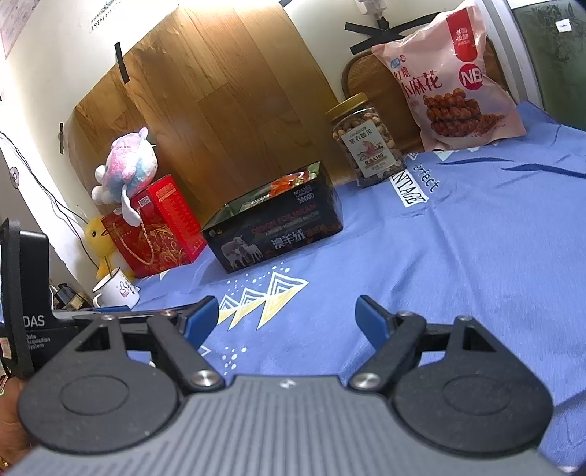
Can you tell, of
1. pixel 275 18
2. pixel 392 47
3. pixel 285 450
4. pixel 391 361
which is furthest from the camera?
pixel 275 18

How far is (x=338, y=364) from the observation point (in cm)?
19.3

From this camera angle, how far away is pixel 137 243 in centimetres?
58.9

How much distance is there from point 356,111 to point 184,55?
38.6cm

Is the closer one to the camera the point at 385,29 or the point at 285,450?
the point at 285,450

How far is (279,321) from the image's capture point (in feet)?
0.903

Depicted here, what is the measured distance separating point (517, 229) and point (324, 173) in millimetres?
288

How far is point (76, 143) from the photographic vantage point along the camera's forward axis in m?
0.609

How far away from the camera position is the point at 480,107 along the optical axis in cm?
30.5

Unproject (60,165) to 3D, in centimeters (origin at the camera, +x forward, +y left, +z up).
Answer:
(66.1, 74.6, 23.2)

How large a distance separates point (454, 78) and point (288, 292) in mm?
398

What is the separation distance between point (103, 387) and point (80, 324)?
0.116 meters

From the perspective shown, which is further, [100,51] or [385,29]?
[100,51]

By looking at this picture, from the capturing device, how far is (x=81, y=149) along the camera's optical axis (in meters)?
0.620

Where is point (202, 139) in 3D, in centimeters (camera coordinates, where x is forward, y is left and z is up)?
(57.3, 18.6, 21.7)

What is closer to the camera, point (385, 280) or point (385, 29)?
point (385, 280)

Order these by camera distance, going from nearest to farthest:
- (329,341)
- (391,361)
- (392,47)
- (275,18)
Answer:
(391,361), (329,341), (392,47), (275,18)

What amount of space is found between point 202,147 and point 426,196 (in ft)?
1.578

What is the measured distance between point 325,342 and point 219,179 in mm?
493

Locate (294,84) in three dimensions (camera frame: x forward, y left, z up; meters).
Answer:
(0.486, -0.019, 0.301)

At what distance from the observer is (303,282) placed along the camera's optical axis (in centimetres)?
31.3

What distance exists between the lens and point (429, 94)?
0.362 meters

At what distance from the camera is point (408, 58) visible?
354 mm
